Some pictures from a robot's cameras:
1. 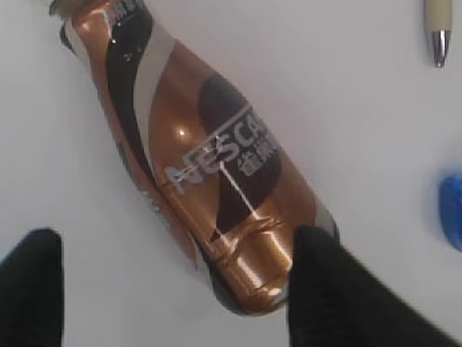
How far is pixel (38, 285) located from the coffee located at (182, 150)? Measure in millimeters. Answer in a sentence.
Going straight from pixel (38, 285) to the coffee located at (182, 150) covers 147 millimetres.
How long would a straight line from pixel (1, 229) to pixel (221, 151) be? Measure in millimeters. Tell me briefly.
As the crow flies, pixel (1, 229) to pixel (221, 151) is 114 millimetres.
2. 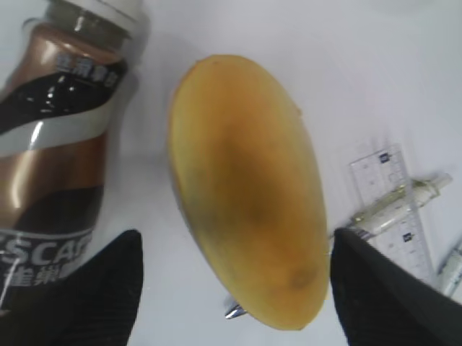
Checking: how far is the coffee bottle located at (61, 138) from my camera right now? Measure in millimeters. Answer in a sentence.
The distance between the lens and the coffee bottle located at (61, 138) is 125 millimetres.
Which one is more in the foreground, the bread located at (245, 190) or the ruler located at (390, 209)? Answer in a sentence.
In the comparison between the bread located at (245, 190) and the ruler located at (390, 209), the closer to the camera is the bread.
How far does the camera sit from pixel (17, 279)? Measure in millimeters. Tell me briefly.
Pixel (17, 279) has a depth from the camera of 125 millimetres.
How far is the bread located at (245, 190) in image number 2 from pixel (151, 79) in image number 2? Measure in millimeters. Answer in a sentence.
The bread located at (245, 190) in image number 2 and pixel (151, 79) in image number 2 sit about 78 millimetres from each other.
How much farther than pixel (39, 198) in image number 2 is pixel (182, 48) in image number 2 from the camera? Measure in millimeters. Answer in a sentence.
Taking pixel (39, 198) in image number 2 as the reference, pixel (182, 48) in image number 2 is farther away by 43 millimetres.
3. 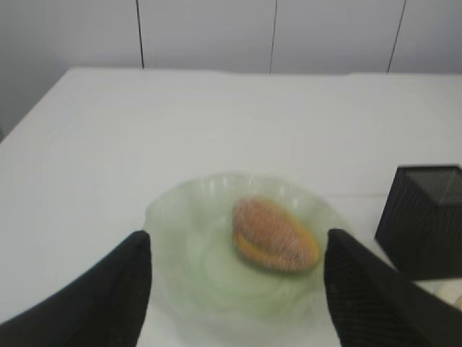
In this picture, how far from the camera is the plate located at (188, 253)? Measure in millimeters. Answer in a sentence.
Relative to the camera, the plate located at (188, 253) sits at a depth of 391 millimetres.
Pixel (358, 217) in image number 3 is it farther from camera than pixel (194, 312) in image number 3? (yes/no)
Yes.
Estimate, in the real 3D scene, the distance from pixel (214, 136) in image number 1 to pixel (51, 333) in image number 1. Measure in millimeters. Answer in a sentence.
Pixel (214, 136) in image number 1 and pixel (51, 333) in image number 1 sit about 142 millimetres from each other.
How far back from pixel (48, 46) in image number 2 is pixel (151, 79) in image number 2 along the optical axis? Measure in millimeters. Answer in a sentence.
From the camera, pixel (151, 79) in image number 2 is more distant than pixel (48, 46) in image number 2 by 47 millimetres.
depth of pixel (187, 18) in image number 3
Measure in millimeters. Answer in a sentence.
The distance from the camera to pixel (187, 18) in image number 3 is 1009 millimetres.
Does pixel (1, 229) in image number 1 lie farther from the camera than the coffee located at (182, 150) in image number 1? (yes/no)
Yes.
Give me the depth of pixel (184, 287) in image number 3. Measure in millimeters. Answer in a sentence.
The image puts pixel (184, 287) in image number 3 at a depth of 344 millimetres.
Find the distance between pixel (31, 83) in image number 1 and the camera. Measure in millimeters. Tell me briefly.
The depth of pixel (31, 83) in image number 1 is 284 millimetres.
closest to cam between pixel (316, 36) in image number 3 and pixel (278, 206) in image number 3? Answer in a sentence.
Comparing how far pixel (316, 36) in image number 3 and pixel (278, 206) in image number 3 are from the camera, the nearer is pixel (278, 206) in image number 3.
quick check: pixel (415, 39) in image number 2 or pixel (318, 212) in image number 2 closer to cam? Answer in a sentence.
In the comparison between pixel (415, 39) in image number 2 and pixel (318, 212) in image number 2, the closer to the camera is pixel (318, 212) in image number 2.
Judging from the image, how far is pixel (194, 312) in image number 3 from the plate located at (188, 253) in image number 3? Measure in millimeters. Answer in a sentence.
distance from pixel (194, 312) in image number 3 to the plate located at (188, 253) in image number 3 is roughly 69 millimetres
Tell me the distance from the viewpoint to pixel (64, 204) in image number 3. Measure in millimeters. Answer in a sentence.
Pixel (64, 204) in image number 3 lies at roughly 470 millimetres from the camera.
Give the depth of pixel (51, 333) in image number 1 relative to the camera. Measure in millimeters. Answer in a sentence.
The scene depth at pixel (51, 333) in image number 1 is 110 millimetres.
